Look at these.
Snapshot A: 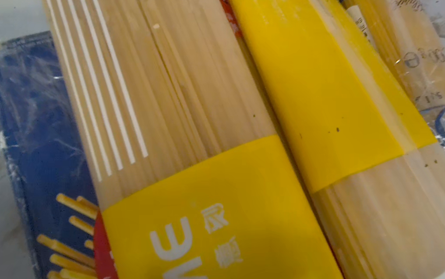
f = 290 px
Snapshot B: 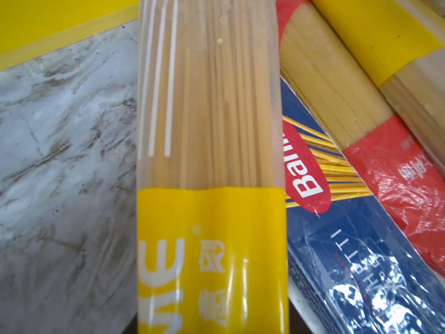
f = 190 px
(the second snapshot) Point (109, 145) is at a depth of 16.3 centimeters.
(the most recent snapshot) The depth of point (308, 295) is 12.0 centimeters.
